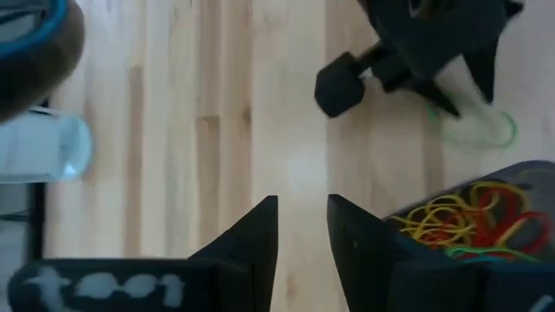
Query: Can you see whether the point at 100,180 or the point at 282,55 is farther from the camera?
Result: The point at 100,180, I'd say.
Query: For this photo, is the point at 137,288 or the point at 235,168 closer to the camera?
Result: The point at 137,288 is the nearer one.
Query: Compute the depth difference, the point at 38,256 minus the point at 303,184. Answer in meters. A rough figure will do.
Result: About 0.17 m further away.
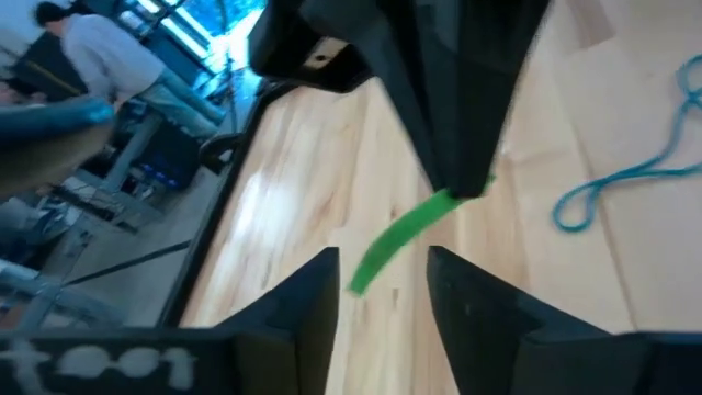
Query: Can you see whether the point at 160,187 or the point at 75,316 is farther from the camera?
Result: The point at 160,187, I'd say.
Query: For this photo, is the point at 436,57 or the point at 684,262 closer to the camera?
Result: The point at 436,57 is the nearer one.
